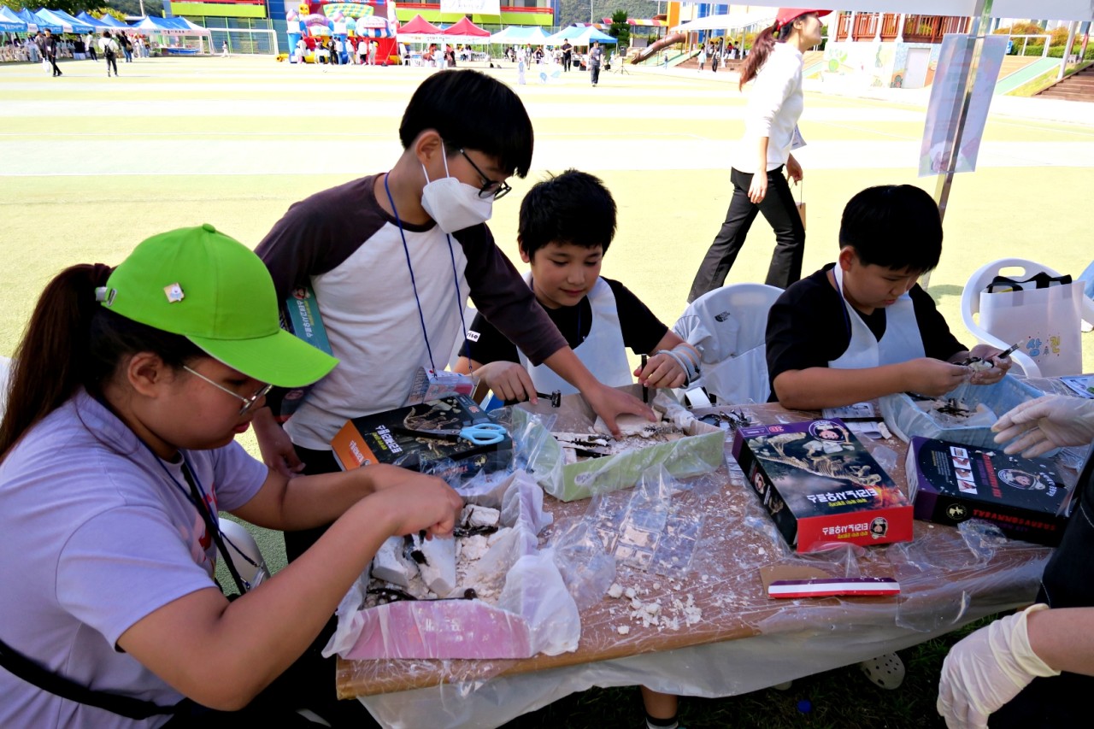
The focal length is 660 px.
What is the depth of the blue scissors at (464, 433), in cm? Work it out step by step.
Edge pixels: (401, 434), (505, 430)
Real size across the line of sight ~ 24.3 cm
Size in the image = sqrt((505 - 401)**2 + (434 - 430)**2) = 104 px
Depth = focal length * real size / size in the image = 660 * 24.3 / 104 = 154.2 cm
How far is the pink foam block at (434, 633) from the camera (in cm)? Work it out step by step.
Edge pixels: (337, 653), (533, 653)
Real size across the line of sight ~ 32.8 cm
Size in the image = 533 - 337 = 196 px
Depth = focal length * real size / size in the image = 660 * 32.8 / 196 = 110.4 cm
